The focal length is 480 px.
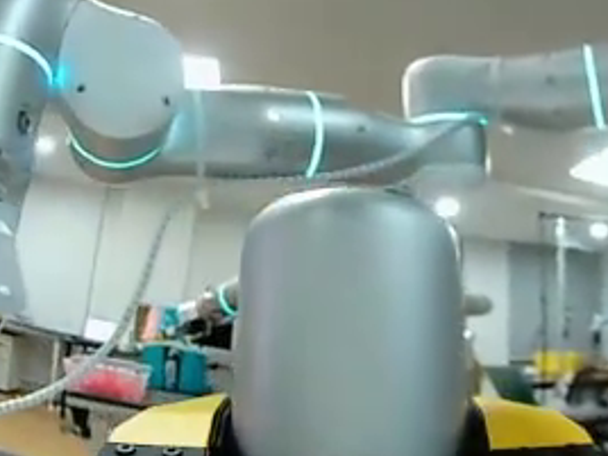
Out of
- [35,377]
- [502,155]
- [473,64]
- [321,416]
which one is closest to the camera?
[321,416]

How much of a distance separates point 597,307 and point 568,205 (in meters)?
1.192

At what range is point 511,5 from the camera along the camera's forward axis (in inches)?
83.87

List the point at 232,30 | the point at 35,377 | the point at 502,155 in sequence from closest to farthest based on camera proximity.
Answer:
the point at 232,30
the point at 502,155
the point at 35,377

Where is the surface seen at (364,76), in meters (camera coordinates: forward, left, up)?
(2.945, -0.374, 0.969)

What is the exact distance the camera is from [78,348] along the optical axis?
13.545ft

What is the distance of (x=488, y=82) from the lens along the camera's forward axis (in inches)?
19.85

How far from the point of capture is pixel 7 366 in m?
4.175

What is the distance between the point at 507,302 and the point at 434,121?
546.2 cm

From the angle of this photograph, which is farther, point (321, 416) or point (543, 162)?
point (543, 162)

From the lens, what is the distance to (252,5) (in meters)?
2.394

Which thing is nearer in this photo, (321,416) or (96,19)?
(321,416)

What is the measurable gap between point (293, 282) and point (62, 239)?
5.216 meters

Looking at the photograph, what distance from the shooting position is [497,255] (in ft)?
17.944

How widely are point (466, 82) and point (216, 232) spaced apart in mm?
4512

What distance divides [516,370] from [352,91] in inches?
81.09

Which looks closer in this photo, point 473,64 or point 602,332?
point 473,64

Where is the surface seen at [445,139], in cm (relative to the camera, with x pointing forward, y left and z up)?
(51.3, -15.7, 9.8)

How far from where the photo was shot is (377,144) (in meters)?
0.494

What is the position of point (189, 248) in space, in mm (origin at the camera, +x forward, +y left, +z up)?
(4805, 1167, -215)

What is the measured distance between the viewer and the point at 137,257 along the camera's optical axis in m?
4.731

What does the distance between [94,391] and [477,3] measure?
238.4 centimetres

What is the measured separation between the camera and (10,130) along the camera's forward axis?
0.853 ft
